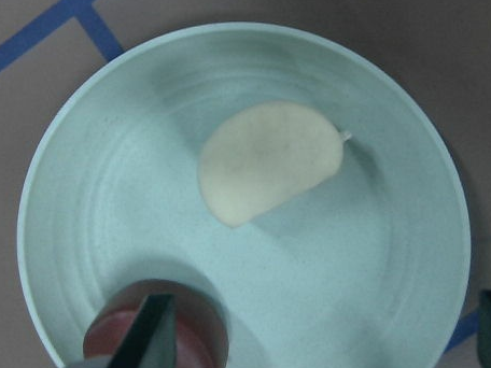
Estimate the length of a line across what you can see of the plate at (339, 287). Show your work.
True size: about 19.2 cm
Edges: (22, 202), (464, 202)
Size in the image = 464 - 22 = 442 px
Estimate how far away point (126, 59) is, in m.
0.211
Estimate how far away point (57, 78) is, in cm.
23.8
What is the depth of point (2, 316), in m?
0.250
